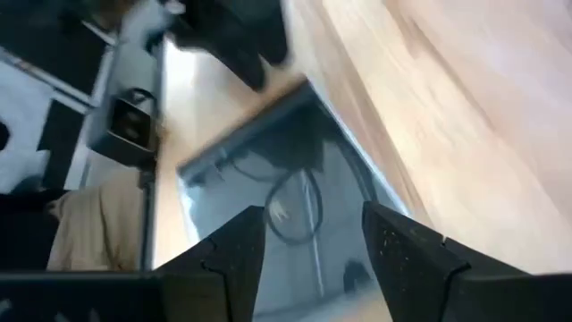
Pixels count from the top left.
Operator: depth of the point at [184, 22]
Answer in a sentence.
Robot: Its depth is about 9.0 inches.
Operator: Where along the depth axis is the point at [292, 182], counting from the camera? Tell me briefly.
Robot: Close to 7.2 inches.
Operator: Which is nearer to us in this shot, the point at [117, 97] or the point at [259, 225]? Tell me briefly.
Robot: Closer: the point at [259, 225]
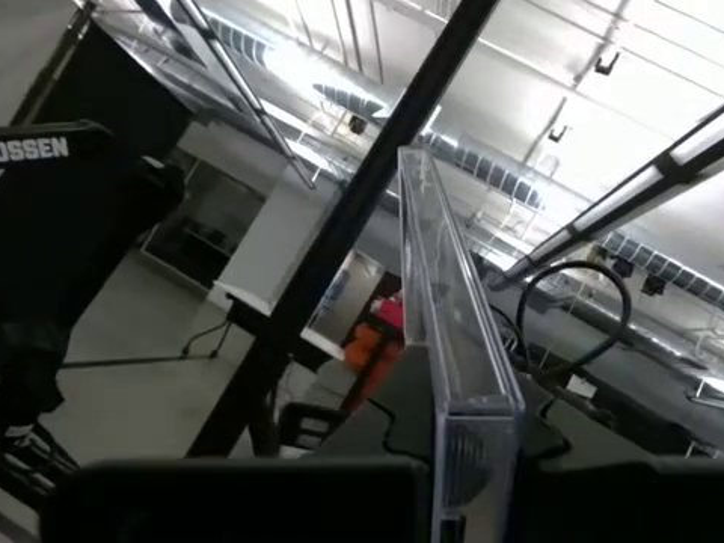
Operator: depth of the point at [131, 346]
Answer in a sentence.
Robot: Its depth is about 151.8 inches.
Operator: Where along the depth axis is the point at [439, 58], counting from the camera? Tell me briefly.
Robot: Close to 23.1 inches.
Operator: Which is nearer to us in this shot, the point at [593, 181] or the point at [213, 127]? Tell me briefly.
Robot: Closer: the point at [593, 181]
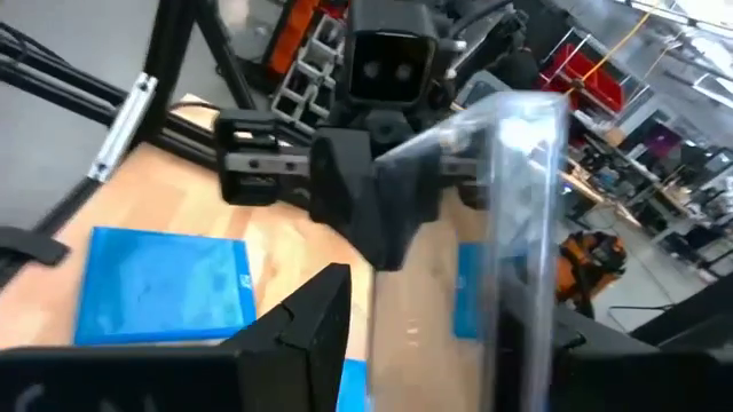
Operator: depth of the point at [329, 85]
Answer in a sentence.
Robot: Its depth is about 79.2 inches.
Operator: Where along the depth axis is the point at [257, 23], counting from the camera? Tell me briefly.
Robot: Close to 90.1 inches.
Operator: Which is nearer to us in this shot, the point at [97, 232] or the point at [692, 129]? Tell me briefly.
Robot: Closer: the point at [97, 232]
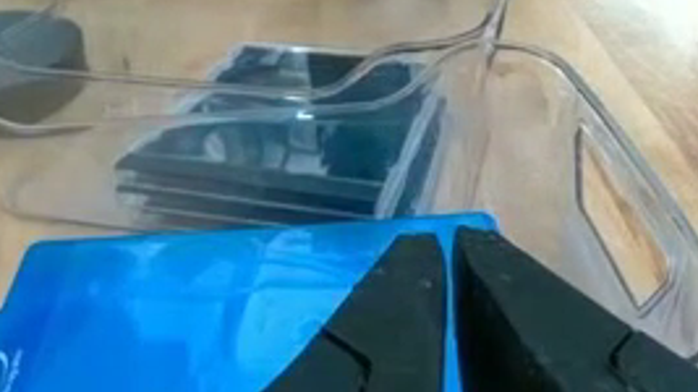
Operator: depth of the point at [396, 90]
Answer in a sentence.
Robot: Its depth is about 17.7 inches.
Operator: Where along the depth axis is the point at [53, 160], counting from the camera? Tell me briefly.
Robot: Close to 17.9 inches.
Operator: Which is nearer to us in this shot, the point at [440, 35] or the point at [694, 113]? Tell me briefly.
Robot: Closer: the point at [694, 113]
